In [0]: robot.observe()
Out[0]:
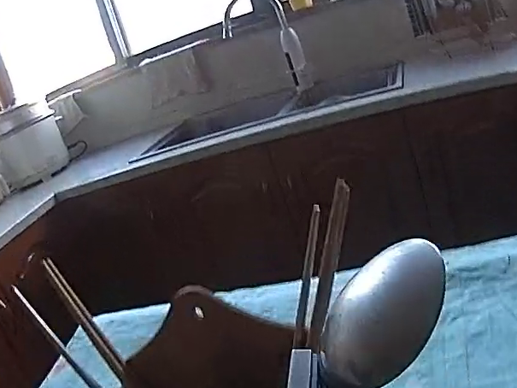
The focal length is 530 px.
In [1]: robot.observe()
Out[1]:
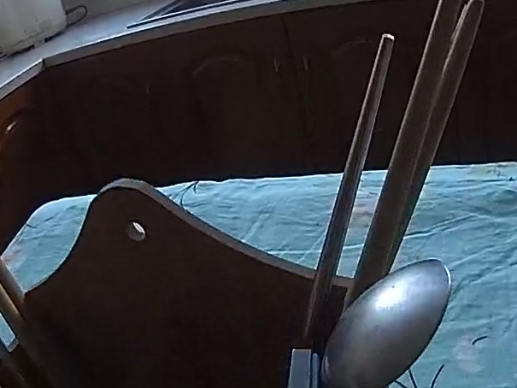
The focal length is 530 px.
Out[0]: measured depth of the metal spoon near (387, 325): 10.0 centimetres
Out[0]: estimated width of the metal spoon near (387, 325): 2.1 centimetres
